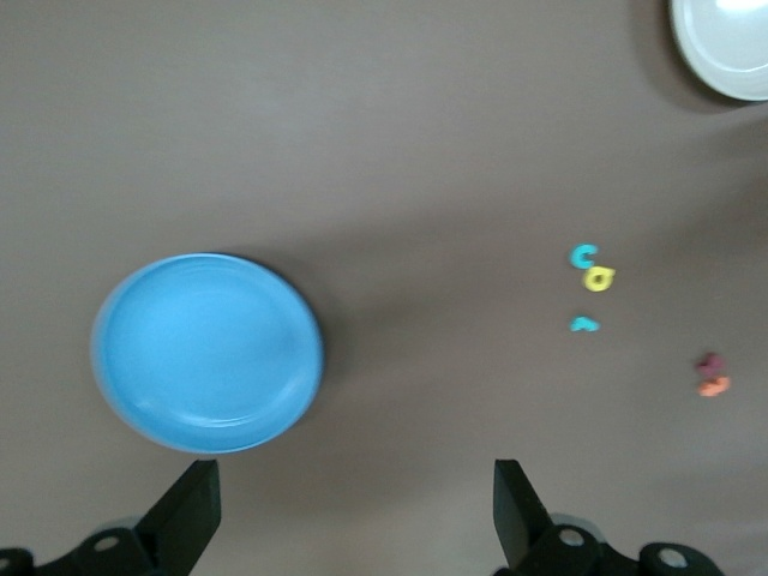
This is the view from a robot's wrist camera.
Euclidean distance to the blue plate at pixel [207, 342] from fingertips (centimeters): 31.9
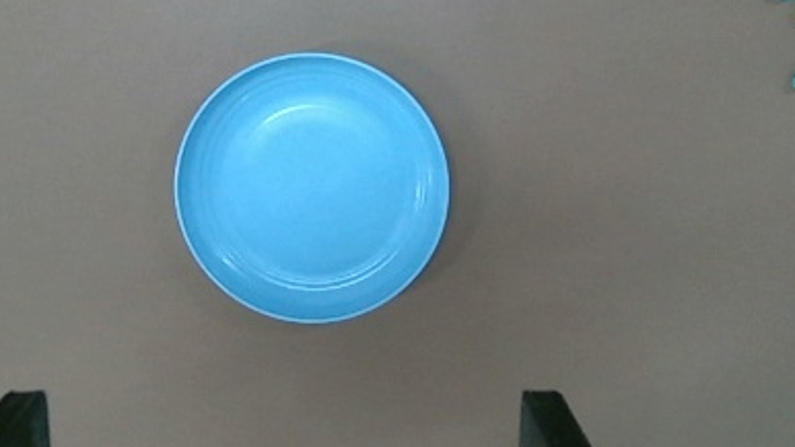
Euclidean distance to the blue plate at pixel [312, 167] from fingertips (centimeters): 42.5
